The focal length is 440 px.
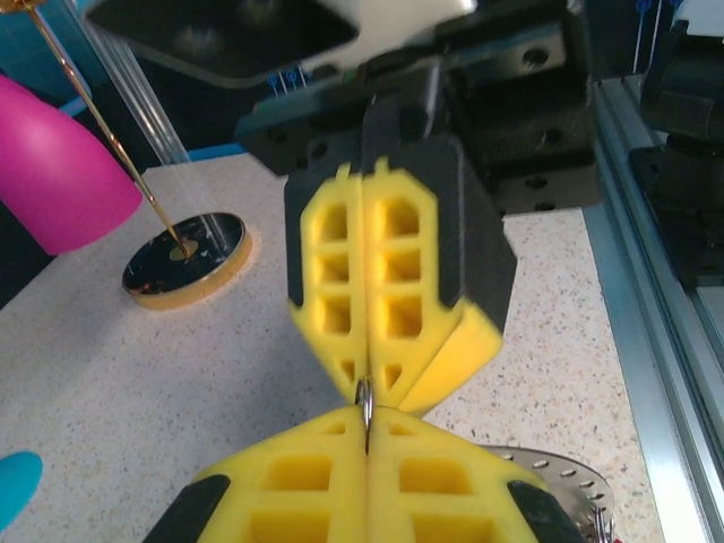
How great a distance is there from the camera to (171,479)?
32.3cm

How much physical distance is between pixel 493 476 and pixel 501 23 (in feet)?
0.325

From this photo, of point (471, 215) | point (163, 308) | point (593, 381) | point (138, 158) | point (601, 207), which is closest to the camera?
point (471, 215)

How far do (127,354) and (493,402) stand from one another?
0.355 m

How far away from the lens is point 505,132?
121mm

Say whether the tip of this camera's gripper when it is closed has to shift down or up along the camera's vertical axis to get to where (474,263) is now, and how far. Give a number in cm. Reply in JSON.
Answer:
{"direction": "up", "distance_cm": 3.6}

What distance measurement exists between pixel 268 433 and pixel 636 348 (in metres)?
0.275

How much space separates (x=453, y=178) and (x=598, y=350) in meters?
0.271

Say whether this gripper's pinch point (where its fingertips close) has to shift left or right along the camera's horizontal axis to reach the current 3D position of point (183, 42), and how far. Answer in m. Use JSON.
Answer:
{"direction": "left", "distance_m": 0.040}

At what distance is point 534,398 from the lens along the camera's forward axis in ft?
0.973

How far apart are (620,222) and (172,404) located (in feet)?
1.423

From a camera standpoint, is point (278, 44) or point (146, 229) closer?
point (278, 44)

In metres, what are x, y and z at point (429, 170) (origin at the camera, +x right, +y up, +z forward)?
(0.015, 0.023, 0.100)

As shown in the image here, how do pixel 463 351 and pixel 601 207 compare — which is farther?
pixel 601 207

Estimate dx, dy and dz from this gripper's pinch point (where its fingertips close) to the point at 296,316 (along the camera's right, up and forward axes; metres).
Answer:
(-0.019, 0.022, 0.026)

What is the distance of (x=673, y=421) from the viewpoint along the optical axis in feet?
0.878

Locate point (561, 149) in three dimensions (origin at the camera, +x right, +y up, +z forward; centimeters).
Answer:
(5.6, 3.4, 12.3)

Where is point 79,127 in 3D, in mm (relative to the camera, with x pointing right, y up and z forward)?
(-209, 106, 323)

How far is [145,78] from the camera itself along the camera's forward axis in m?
0.768

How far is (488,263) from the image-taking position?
0.109 m

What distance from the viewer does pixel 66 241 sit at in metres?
0.322

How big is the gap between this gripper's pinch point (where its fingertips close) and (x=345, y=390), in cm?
1.8

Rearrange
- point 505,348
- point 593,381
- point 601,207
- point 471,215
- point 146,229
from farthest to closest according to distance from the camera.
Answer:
point 146,229, point 601,207, point 505,348, point 593,381, point 471,215

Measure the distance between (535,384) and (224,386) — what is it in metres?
0.250

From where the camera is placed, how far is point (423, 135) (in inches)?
4.03

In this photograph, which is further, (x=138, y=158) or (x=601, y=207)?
(x=138, y=158)

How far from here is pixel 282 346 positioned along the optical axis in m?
0.393
